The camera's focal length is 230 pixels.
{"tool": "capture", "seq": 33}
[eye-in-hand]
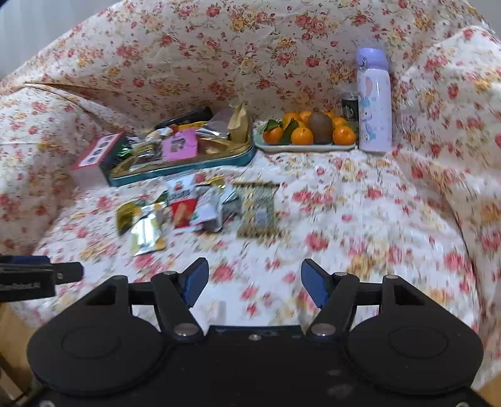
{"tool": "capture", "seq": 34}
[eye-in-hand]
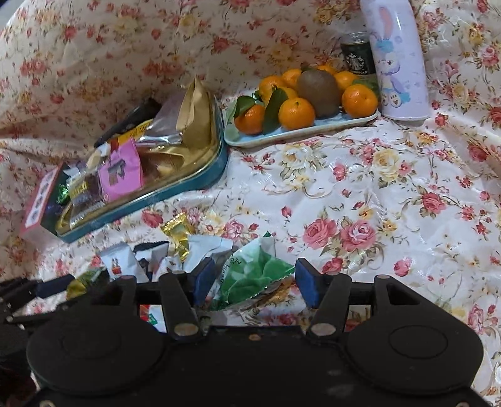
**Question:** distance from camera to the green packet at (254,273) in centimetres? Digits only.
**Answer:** 13.0

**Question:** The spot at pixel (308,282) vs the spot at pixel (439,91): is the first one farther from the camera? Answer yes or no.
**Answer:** no

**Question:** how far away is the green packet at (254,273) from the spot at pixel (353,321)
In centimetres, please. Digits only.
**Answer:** 6.9

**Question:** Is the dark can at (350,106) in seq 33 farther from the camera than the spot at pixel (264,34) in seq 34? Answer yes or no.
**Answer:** yes

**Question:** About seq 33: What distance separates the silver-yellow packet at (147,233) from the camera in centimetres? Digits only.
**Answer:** 27.9

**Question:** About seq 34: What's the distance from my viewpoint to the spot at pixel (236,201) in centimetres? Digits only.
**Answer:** 21.6

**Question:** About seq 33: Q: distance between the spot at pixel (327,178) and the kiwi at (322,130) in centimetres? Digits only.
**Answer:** 11.4

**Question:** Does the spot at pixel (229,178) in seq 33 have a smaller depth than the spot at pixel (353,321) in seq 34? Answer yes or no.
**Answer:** no

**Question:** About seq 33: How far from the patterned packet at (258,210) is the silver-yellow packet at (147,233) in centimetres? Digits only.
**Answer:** 14.9

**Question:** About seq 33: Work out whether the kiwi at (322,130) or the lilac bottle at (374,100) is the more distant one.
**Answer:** kiwi

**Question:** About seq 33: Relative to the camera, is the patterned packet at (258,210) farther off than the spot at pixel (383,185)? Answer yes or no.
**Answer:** no

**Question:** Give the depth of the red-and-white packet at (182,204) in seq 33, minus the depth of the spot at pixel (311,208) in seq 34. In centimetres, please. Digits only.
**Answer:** 9.9

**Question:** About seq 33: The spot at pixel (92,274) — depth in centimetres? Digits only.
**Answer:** 25.1

